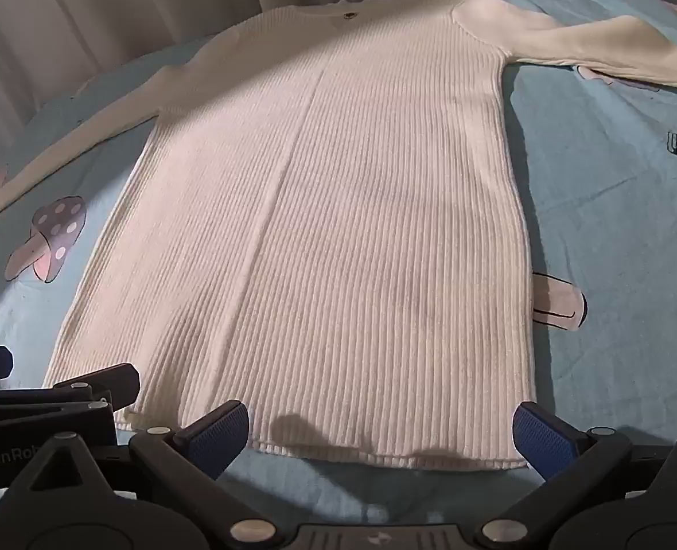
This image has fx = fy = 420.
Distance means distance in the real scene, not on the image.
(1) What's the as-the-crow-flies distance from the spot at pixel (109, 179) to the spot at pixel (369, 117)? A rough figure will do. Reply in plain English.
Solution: A string stretched from the spot at pixel (109, 179) to the spot at pixel (369, 117) would measure 0.29 m.
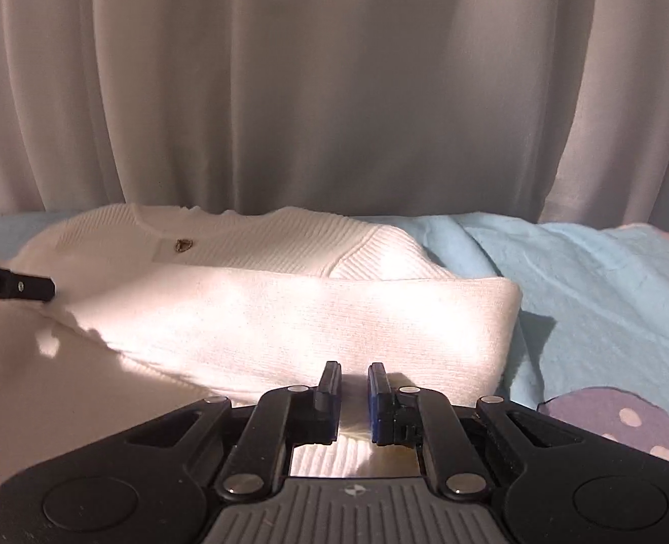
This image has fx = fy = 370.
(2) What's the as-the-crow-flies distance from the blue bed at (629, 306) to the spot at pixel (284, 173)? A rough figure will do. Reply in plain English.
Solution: A string stretched from the blue bed at (629, 306) to the spot at pixel (284, 173) would measure 0.36 m.
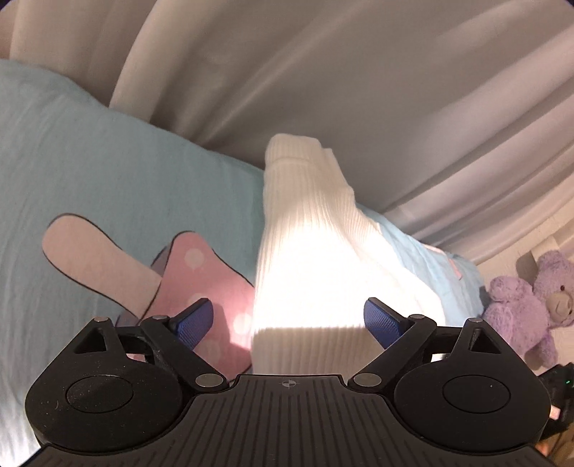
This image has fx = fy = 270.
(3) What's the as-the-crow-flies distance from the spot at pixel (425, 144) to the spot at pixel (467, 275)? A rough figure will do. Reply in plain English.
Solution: A string stretched from the spot at pixel (425, 144) to the spot at pixel (467, 275) would measure 0.38 m.
